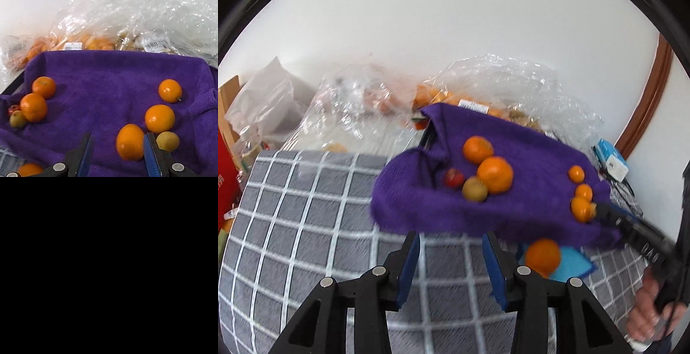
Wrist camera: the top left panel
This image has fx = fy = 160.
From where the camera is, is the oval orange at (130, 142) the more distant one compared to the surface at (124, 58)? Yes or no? No
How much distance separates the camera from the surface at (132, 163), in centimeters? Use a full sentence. The camera sees the surface at (132, 163) at a depth of 15.2 centimeters.
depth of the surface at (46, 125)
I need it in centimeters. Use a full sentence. The camera is separated from the surface at (46, 125) by 21.3 centimeters.
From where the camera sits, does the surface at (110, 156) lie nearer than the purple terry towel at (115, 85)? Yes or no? Yes
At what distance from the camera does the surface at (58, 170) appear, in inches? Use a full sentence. The surface at (58, 170) has a depth from the camera of 2.8 inches.
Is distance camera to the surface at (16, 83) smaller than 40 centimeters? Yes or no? Yes
